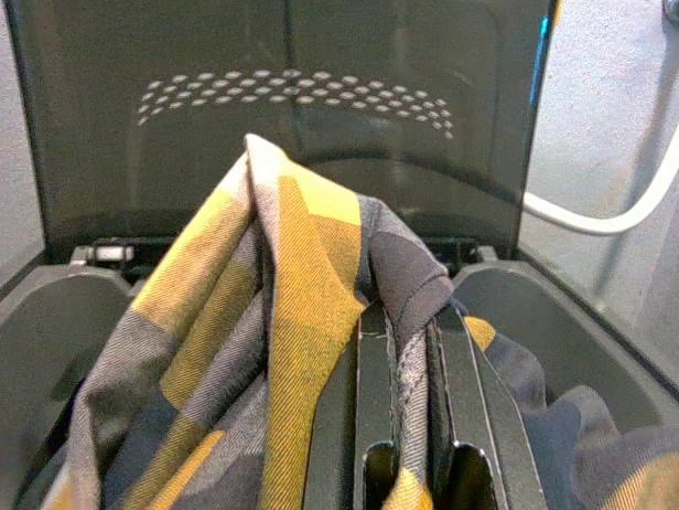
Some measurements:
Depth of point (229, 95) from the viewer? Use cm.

It's roughly 35.8 centimetres from the lens.

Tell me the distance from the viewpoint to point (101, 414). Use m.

Close to 0.094 metres.

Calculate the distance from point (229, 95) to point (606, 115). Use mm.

Around 514 millimetres, point to point.

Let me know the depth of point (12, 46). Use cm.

It's roughly 31.7 centimetres from the lens.

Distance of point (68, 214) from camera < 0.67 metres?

Yes.

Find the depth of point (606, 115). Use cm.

It's 59.9 centimetres away.

